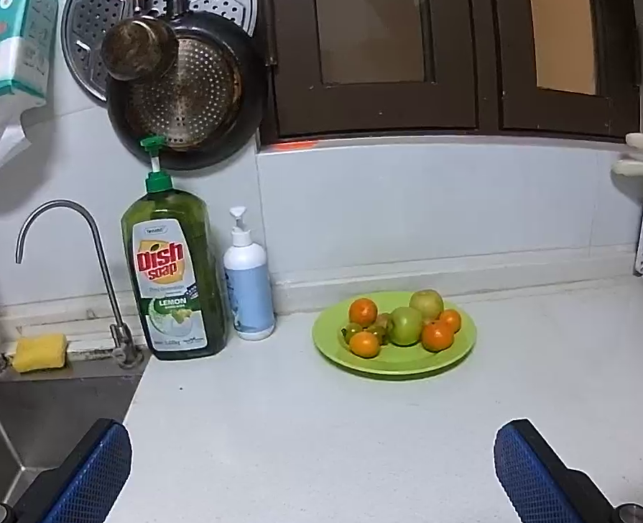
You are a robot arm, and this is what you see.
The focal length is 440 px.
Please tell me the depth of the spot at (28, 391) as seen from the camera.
Around 0.564 m.

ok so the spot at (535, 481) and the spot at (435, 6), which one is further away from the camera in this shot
The spot at (435, 6).

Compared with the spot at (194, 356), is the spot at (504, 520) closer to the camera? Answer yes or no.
Yes.

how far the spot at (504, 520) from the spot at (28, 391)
Around 0.674 m.

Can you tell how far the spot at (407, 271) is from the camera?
Around 0.696 m.

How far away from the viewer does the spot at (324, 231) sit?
Around 0.669 m.

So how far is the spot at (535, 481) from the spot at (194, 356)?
Around 0.547 m.

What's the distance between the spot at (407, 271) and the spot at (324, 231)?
Around 0.149 m.

